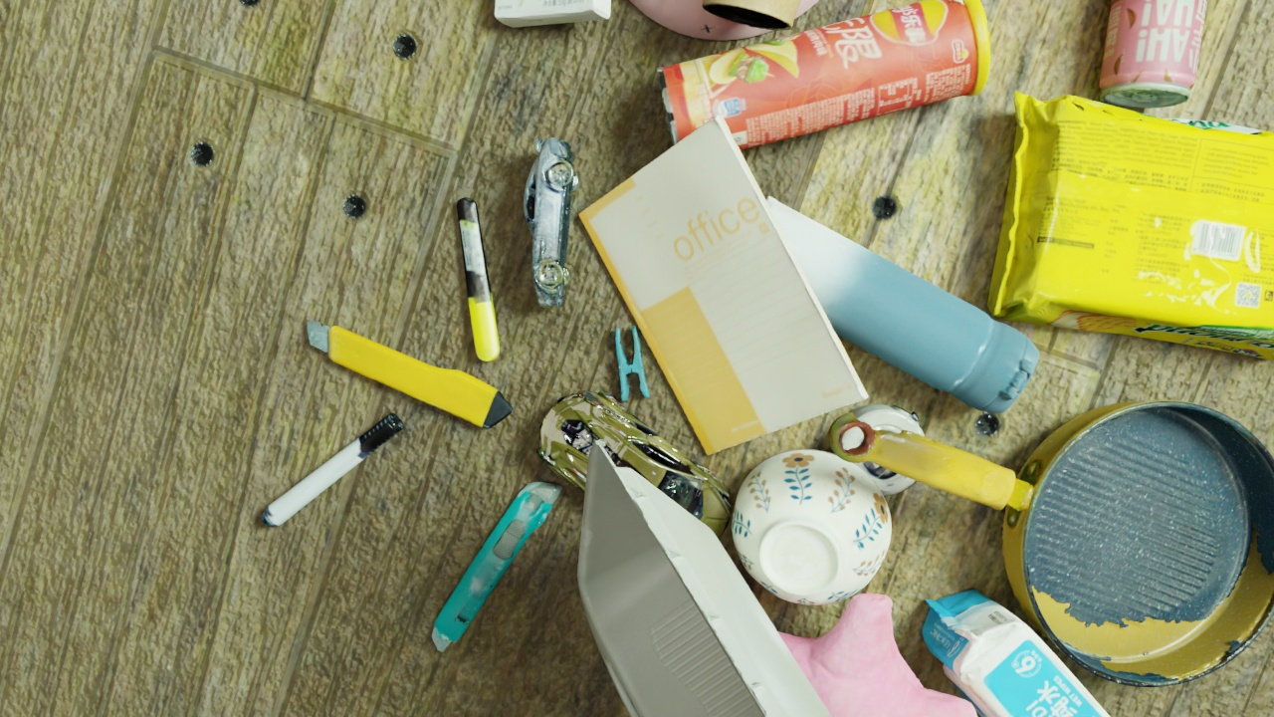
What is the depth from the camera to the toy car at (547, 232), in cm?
65.7
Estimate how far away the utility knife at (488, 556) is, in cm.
69.7
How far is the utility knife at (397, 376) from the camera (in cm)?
69.0
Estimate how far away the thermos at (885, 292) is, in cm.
63.9
